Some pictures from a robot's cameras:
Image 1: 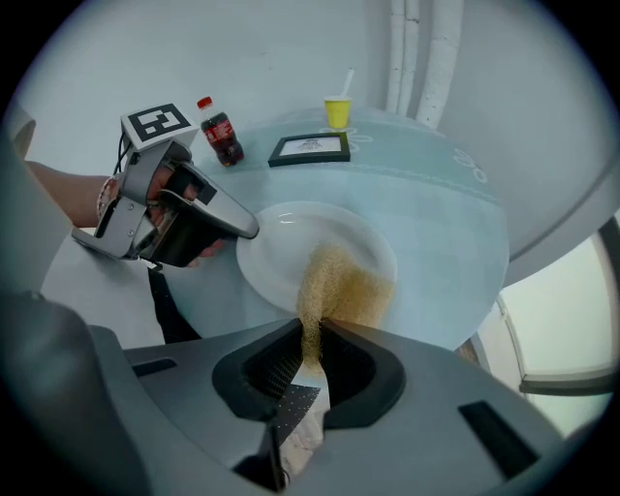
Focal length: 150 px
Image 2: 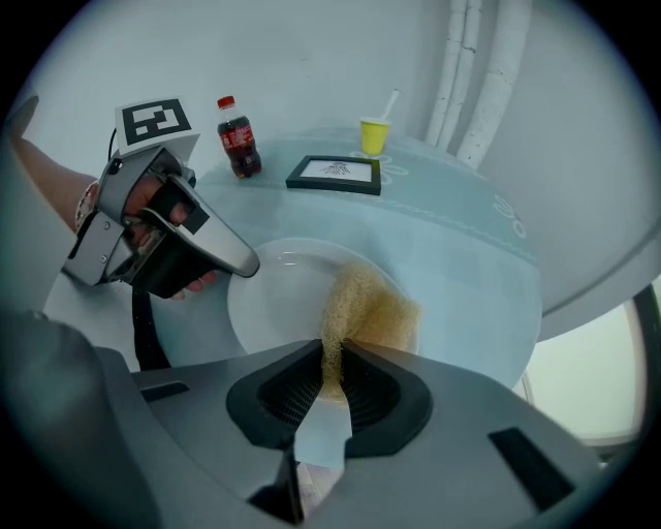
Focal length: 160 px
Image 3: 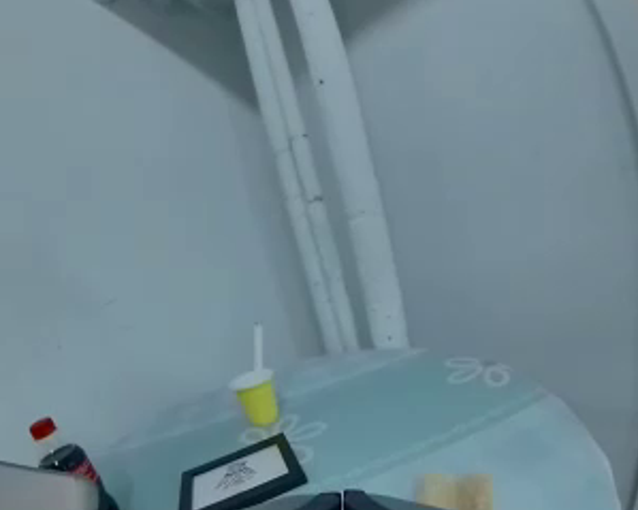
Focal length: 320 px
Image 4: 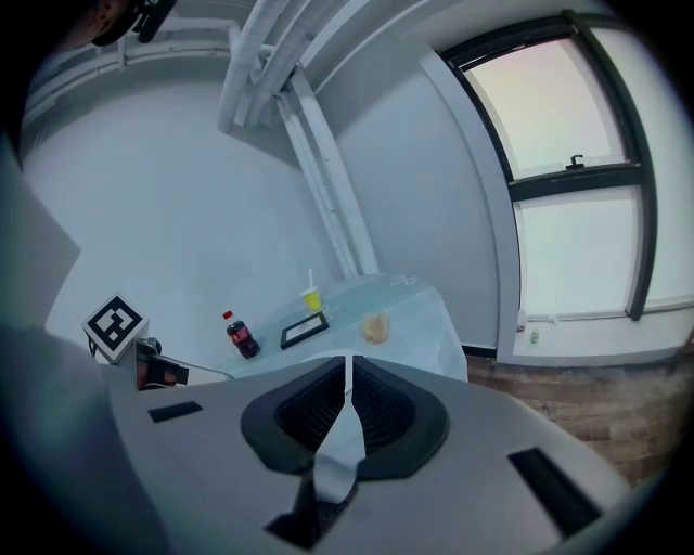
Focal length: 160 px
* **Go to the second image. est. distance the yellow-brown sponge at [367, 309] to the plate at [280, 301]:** 7.8 centimetres
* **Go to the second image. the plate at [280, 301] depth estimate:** 13.8 centimetres
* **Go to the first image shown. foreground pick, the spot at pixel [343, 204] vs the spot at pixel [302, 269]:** the spot at pixel [302, 269]
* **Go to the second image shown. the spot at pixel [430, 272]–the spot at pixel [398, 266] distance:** 3.8 centimetres
